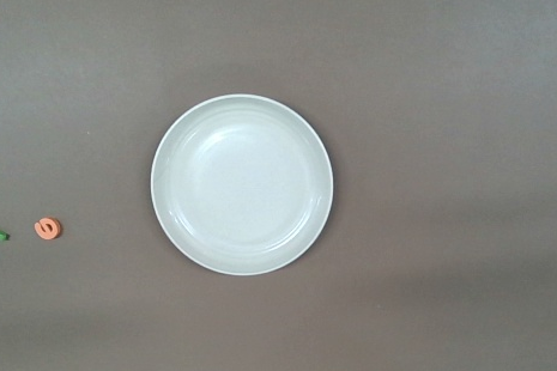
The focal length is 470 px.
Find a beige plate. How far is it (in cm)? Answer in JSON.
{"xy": [242, 184], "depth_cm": 52.0}
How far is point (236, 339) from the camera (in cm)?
56.8
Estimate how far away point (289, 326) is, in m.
0.561
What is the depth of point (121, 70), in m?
0.497
